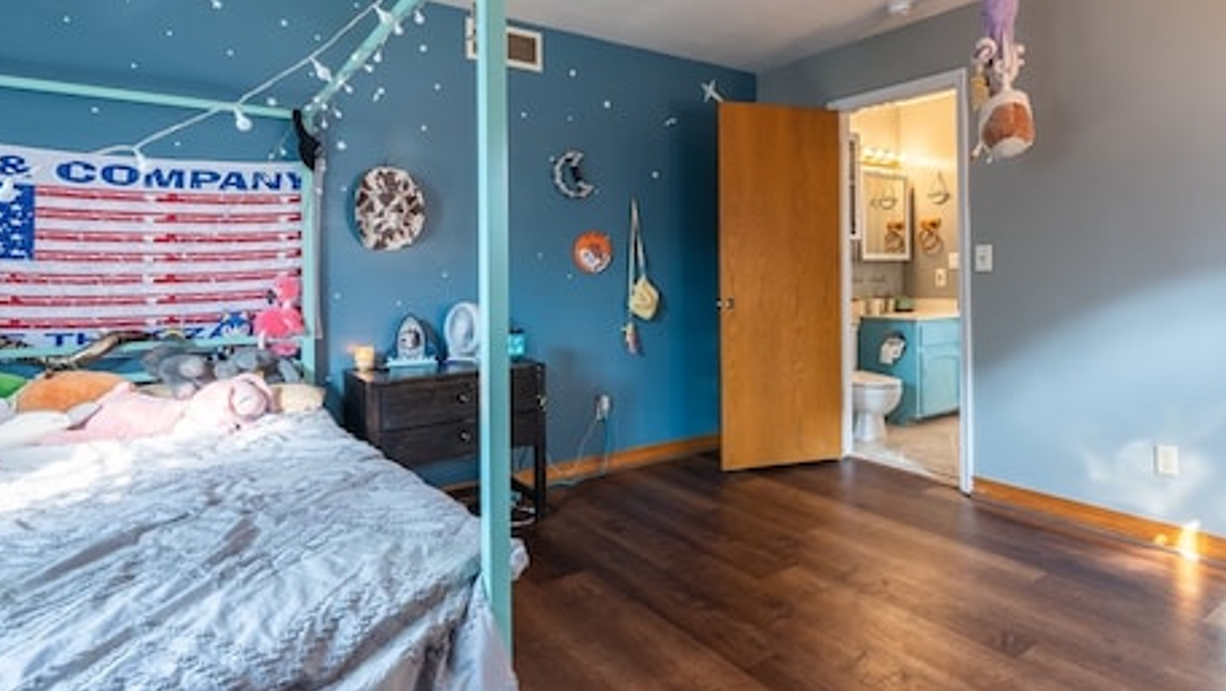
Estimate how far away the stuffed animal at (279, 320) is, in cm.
264.1
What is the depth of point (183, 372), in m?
2.344
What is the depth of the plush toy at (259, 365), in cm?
252.5
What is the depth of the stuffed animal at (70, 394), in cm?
211.1
